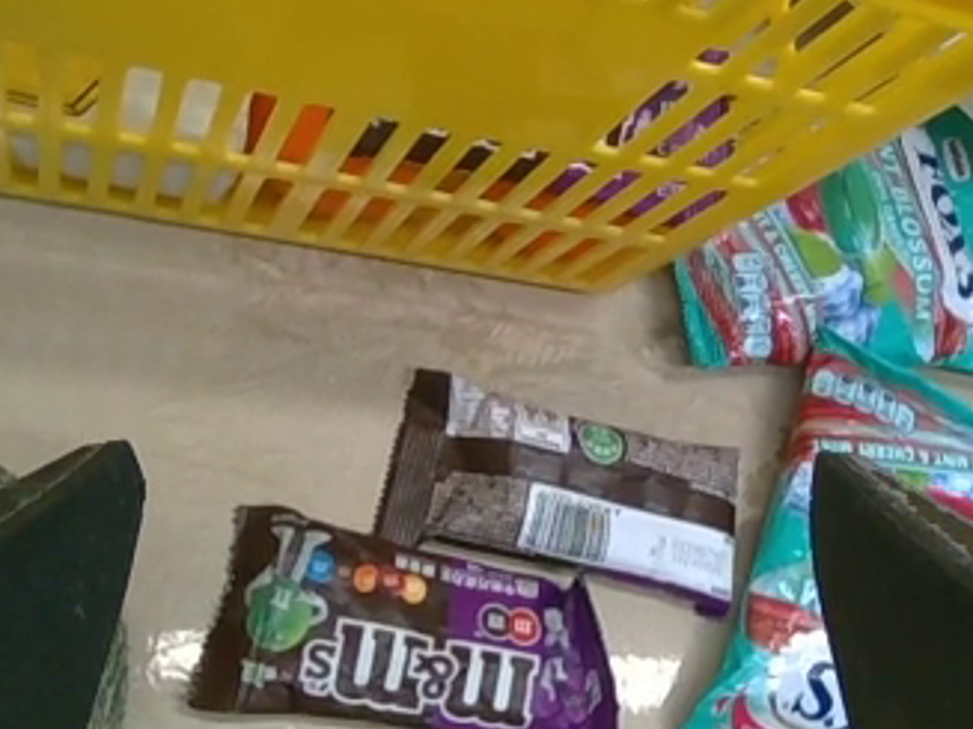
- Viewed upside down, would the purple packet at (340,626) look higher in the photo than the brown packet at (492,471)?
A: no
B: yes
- B
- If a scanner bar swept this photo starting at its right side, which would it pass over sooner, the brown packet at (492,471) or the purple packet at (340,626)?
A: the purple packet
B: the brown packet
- B
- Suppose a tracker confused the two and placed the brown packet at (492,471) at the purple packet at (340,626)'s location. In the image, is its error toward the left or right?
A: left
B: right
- A
